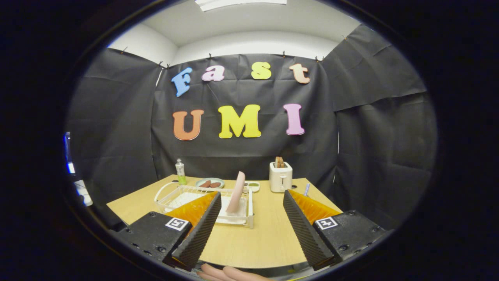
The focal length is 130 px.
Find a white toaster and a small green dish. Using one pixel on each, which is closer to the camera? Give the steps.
White toaster: pixel (281, 177), depth: about 67.1 cm
Small green dish: pixel (209, 182), depth: about 79.5 cm
Comparison: 67.1 < 79.5
Answer: white toaster
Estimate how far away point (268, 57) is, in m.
1.02
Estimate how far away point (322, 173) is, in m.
1.01
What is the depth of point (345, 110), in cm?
84.5
